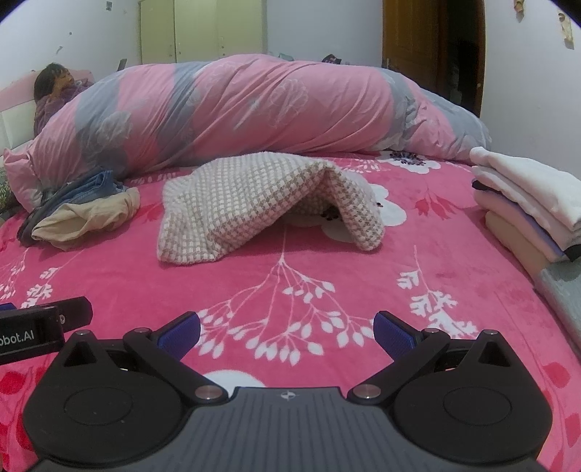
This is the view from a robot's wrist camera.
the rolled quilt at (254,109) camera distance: 629 millimeters
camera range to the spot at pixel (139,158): 656 millimeters
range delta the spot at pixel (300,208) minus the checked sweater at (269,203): 133 millimeters
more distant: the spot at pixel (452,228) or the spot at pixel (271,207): The spot at pixel (452,228)
